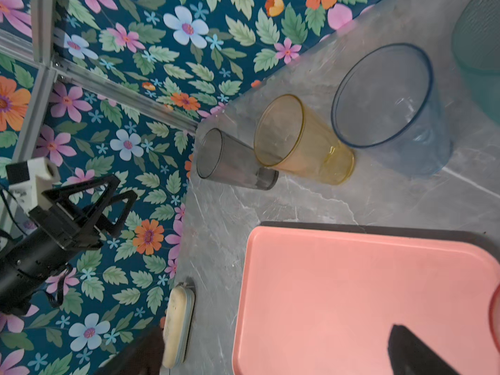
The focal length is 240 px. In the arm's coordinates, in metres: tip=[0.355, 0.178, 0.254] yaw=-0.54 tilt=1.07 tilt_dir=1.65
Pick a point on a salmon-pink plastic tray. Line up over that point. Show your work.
Salmon-pink plastic tray: at (330, 286)
Where the gripper would land: (434, 311)
Gap right in the picture ≈ -0.124 m
Gap up in the picture ≈ 0.025 m
Picture right, in the arm's axes = (cos(yaw), sin(yaw)) = (cos(-0.54), sin(-0.54)) = (0.858, -0.514)
Picture up, in the arm's axes = (-sin(yaw), cos(yaw)) = (0.514, 0.858)
Move = gap right × picture right + gap up × picture up = -0.124 × (0.858, -0.514) + 0.025 × (0.514, 0.858) = (-0.094, 0.085) m
Goal = tip + move = (0.355, 0.178) + (-0.094, 0.085) = (0.261, 0.263) m
Length of the move = √((-0.094)² + 0.085²) = 0.127 m
Lined up to begin with (within 0.02 m)? 0.127 ≥ 0.02, so no
